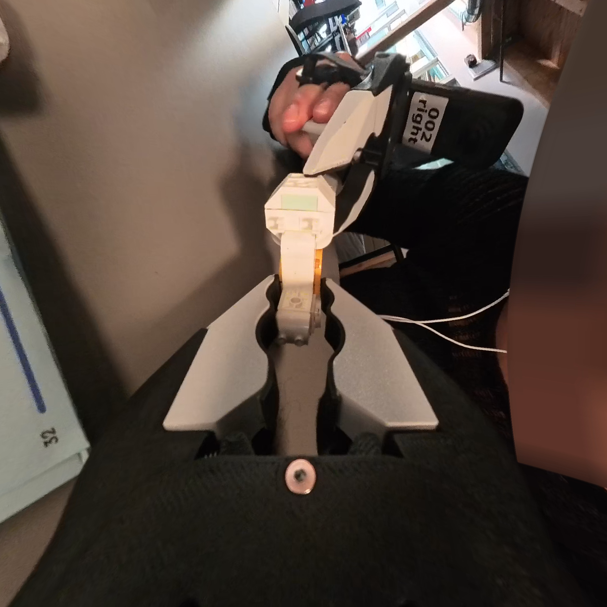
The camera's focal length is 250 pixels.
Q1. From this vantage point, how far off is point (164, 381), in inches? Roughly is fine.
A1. 3

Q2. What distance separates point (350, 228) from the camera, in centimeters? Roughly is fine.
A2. 44

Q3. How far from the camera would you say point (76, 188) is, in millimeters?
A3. 94

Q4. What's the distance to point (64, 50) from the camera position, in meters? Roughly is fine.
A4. 0.10

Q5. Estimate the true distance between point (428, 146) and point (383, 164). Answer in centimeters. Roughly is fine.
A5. 5

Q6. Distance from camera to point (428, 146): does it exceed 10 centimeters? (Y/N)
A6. Y

